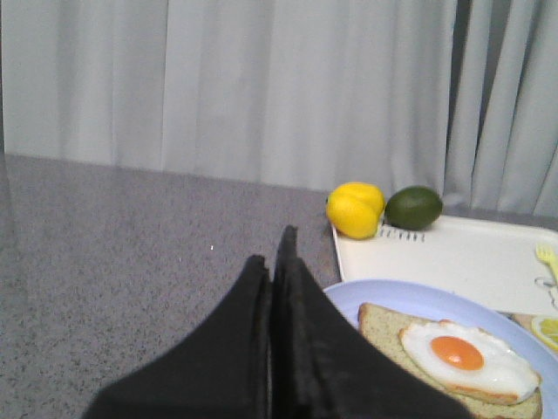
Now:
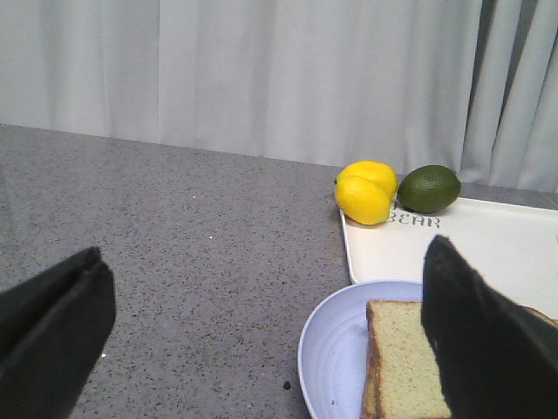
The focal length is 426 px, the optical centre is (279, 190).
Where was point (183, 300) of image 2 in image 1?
[188, 297]
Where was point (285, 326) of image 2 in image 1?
hidden
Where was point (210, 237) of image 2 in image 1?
[211, 248]
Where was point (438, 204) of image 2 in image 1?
[422, 221]
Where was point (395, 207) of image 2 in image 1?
[383, 224]
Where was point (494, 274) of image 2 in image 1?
[475, 279]
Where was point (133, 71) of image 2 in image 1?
[140, 103]
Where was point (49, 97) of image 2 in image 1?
[60, 128]
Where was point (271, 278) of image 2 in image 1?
hidden
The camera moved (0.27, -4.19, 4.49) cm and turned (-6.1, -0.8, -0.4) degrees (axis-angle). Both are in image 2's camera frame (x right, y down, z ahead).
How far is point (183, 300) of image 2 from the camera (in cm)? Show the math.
In image 1: (188, 297)
Lens distortion: small
With the camera's turn undone = (188, 297) rotated by (6.1, 0.8, 0.4) degrees = (195, 249)
Shift in y = 249 − 300 = -51 px
Pixels from centre = 249 − 190 = 59 px
Depth = (focal length × move down − pixels from centre × move ahead) / shift = (426 × (-4.19) − 59 × 4.49) / (-51) = (-1784.94 − 264.91) / (-51) = -2049.85 / (-51) = 40.2 cm
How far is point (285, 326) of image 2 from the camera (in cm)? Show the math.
In image 1: hidden, so can't triangulate
Depth by eye ≈ 38.7 cm
